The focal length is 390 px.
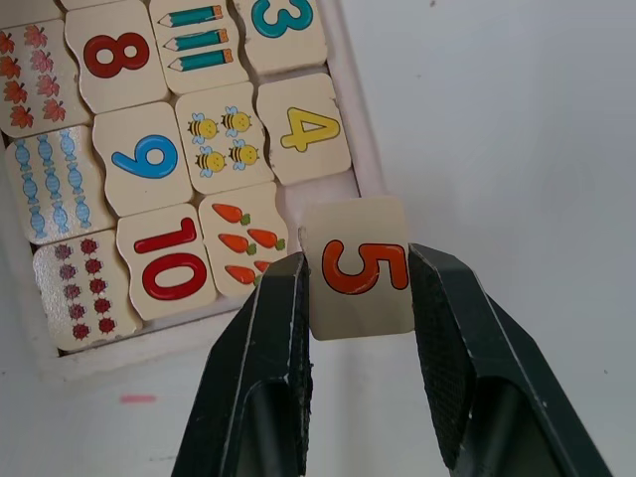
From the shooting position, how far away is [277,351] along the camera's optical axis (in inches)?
2.54

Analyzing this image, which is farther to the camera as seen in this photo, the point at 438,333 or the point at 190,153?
the point at 190,153

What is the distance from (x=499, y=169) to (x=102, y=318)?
0.15 metres

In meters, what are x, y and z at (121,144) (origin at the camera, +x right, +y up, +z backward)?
(-0.066, 0.030, -0.128)

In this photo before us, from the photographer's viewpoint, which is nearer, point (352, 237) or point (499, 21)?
point (352, 237)

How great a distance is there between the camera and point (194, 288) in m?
0.13

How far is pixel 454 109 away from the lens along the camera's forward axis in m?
0.14

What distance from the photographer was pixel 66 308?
0.13 metres

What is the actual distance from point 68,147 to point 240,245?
0.07m

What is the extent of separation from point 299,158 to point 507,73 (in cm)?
8.5

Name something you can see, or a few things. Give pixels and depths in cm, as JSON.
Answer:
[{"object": "pale square wooden tile", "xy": [357, 265], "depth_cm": 9.5}]

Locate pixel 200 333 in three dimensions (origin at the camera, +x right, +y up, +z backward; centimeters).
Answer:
(-4.1, -3.4, -13.4)

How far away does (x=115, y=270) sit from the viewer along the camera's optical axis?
128mm

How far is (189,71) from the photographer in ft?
0.42

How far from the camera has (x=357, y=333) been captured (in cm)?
9.4

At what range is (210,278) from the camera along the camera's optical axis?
0.13 meters

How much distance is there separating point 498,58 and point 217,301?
136mm

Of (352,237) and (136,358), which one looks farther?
(136,358)
